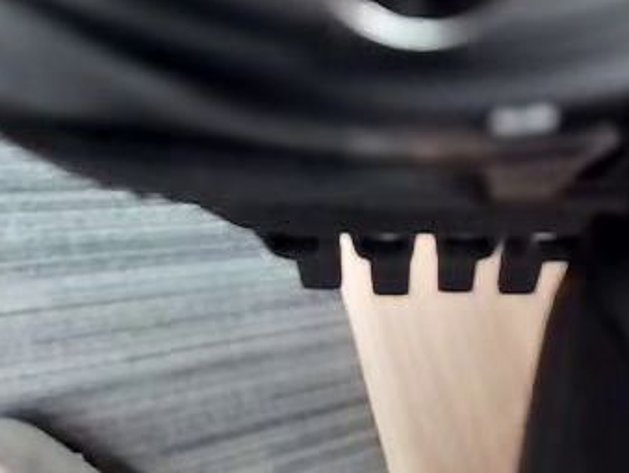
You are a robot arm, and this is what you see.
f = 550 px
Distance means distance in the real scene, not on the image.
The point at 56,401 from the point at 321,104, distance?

Somewhere around 0.551 m.

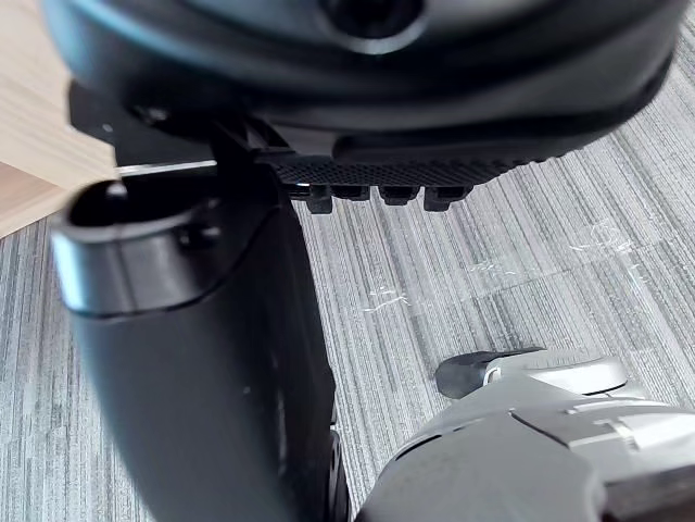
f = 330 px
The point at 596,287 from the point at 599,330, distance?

Somewhere around 0.065 m.

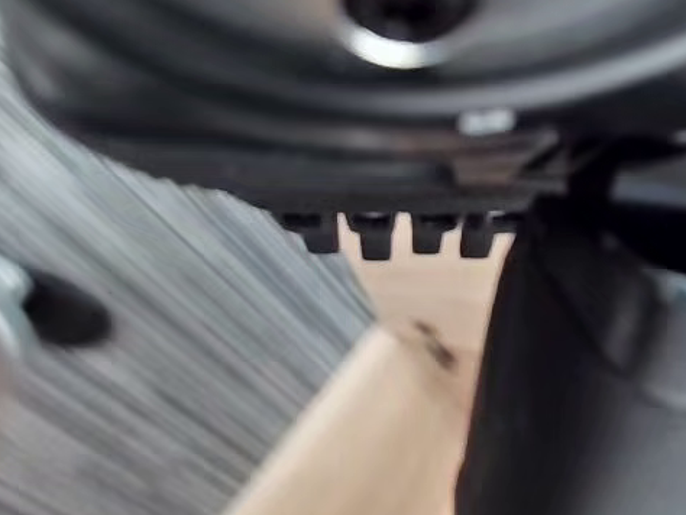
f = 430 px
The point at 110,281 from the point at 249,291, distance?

Somewhere around 0.163 m.

